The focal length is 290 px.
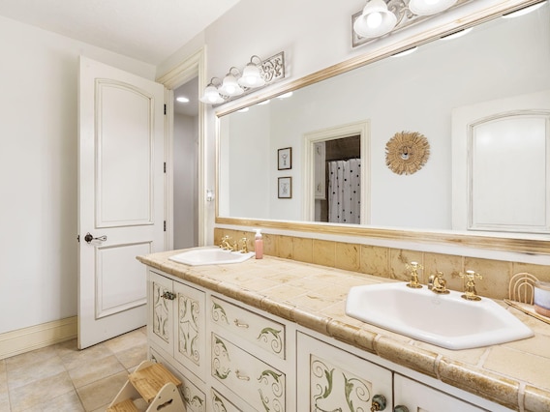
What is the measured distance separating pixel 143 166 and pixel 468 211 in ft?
8.23

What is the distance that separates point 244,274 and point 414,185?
33.0 inches

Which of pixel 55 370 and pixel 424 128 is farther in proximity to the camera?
pixel 55 370

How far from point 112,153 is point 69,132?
1.42ft

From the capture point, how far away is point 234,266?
4.85ft

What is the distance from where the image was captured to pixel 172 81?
2.70 metres

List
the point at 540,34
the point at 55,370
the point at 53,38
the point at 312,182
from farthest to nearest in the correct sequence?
the point at 53,38 → the point at 55,370 → the point at 312,182 → the point at 540,34

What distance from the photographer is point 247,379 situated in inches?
42.2

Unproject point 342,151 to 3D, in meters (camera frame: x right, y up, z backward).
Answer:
(0.34, 0.27, -1.40)

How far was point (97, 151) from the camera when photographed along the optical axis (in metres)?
2.32

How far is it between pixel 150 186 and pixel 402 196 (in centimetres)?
225

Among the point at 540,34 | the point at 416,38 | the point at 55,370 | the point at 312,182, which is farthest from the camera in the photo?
the point at 55,370

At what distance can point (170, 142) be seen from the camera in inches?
112

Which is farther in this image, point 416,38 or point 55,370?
point 55,370

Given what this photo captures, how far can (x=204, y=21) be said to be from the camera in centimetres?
218

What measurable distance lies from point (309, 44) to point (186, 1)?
1.04 meters

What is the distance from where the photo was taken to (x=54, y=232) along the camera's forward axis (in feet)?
7.94

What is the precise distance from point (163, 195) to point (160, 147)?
461mm

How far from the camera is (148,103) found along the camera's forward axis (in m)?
2.66

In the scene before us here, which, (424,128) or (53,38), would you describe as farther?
(53,38)

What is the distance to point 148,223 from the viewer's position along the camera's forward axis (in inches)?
105

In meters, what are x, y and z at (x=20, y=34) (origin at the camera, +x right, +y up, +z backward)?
(-1.92, 1.30, -2.25)

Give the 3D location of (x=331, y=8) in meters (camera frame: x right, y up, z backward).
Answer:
(0.28, 0.96, -1.37)
